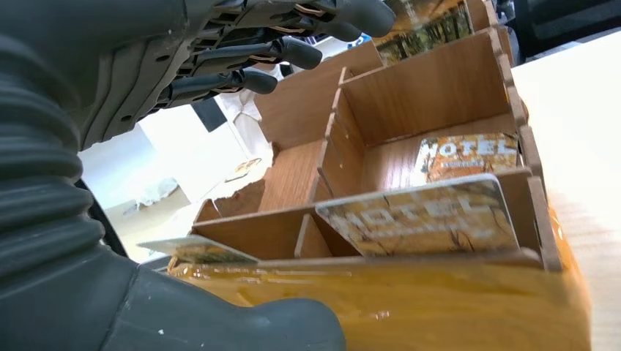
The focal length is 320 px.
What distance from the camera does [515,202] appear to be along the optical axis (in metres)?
0.108

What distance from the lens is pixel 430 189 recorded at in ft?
0.257

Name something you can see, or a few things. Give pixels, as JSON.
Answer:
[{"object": "box", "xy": [432, 95]}]

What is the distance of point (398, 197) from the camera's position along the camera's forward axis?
0.273 ft
